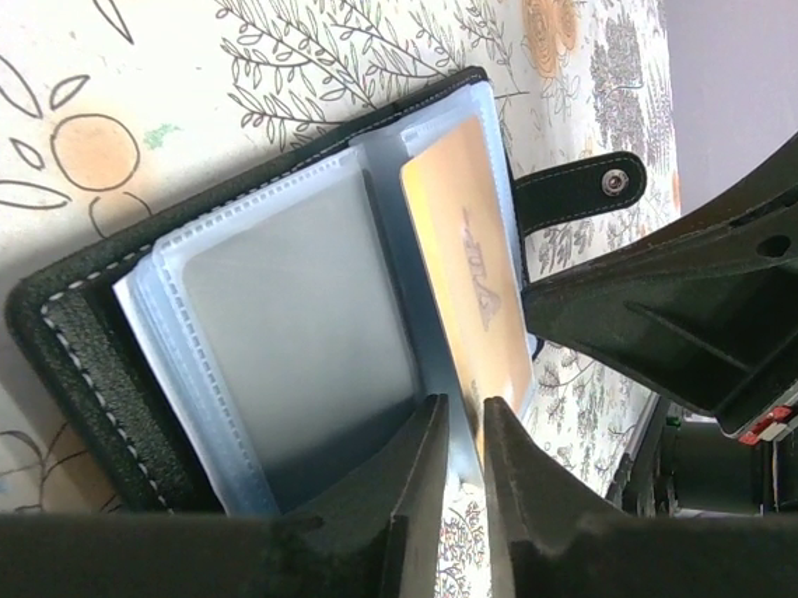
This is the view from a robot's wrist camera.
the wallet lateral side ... left
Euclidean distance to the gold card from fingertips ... 5 cm
